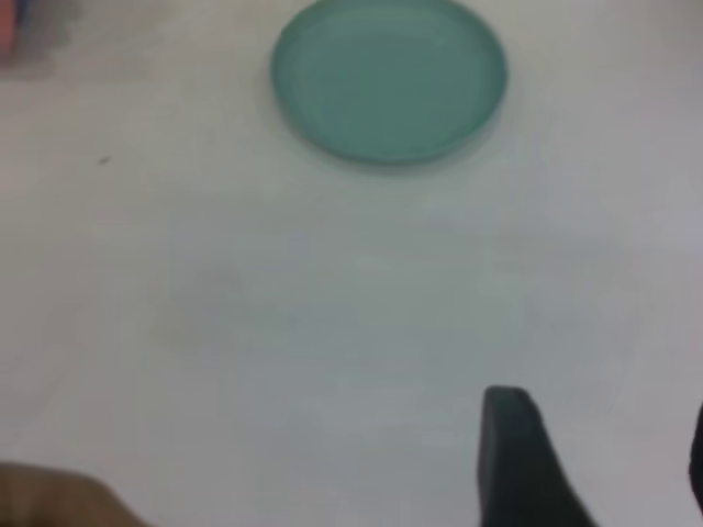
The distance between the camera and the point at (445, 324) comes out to 478 mm.
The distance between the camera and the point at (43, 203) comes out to 533 mm.
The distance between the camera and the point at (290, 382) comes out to 457 mm.
